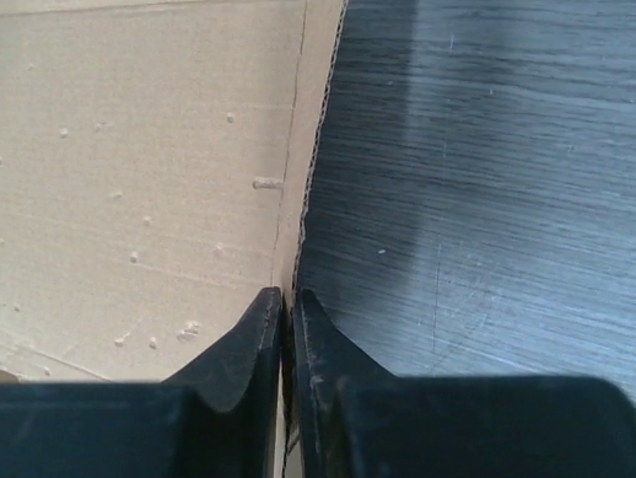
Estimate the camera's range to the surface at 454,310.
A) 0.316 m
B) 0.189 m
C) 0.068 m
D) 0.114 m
B)
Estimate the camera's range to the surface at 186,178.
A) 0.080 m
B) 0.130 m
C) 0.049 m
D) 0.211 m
D)
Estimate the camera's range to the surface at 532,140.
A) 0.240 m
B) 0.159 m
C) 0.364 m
B)
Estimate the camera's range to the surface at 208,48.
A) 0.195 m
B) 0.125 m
A)
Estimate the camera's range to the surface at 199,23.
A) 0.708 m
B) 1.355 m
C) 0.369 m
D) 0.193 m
D)
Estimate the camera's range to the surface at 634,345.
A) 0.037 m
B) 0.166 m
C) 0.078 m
B)
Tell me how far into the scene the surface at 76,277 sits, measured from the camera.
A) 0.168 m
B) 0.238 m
B)
